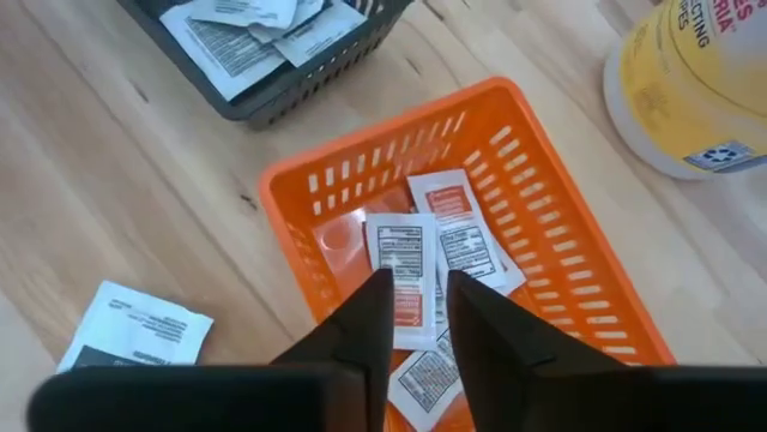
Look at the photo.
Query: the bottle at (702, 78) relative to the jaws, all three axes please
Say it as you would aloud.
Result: One hundred thirty-nine millimetres to the right, then fifty-two millimetres up, then ninety-six millimetres forward.
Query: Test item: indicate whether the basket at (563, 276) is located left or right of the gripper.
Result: Right.
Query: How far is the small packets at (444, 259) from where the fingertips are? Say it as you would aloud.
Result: Eighty-six millimetres.
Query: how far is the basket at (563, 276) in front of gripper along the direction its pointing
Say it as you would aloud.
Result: Sixty-one millimetres.
